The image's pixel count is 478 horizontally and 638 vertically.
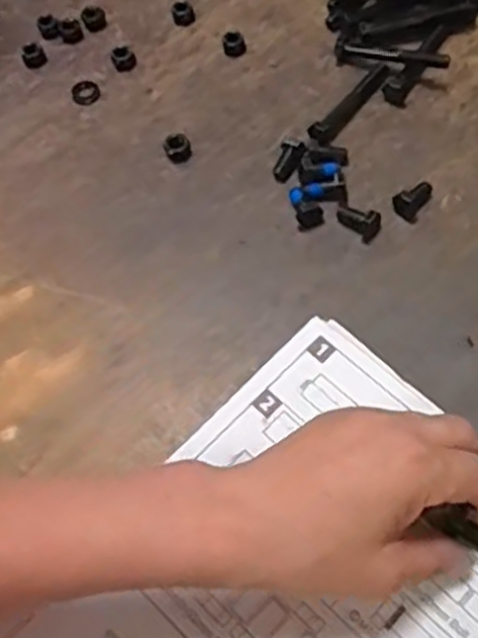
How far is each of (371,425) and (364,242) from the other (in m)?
0.175

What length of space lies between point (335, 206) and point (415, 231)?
0.052 metres

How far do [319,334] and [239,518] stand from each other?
0.490 ft

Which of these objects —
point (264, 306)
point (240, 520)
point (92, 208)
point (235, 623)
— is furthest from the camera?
point (92, 208)

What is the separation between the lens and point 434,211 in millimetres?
483

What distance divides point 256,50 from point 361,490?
1.220ft

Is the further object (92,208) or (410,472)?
(92,208)

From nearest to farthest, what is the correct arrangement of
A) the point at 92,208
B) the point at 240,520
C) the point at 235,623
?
the point at 240,520 < the point at 235,623 < the point at 92,208

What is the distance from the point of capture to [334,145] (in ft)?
1.672

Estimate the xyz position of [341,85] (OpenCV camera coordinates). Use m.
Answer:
(0.073, -0.163, 0.539)

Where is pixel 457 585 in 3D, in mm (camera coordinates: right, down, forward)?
(104, 126, 358)

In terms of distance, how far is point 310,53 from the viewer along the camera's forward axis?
0.559 meters

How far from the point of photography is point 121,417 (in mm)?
432

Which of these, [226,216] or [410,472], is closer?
[410,472]

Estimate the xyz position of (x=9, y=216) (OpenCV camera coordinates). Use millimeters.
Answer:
(-146, -66, 509)

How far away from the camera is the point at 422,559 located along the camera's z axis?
1.077 feet

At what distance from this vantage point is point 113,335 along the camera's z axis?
0.462m

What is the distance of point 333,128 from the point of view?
519 mm

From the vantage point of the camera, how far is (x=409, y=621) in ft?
1.161

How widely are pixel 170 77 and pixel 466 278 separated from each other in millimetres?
259

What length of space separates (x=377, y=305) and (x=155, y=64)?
0.251 meters

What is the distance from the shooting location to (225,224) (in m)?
0.494
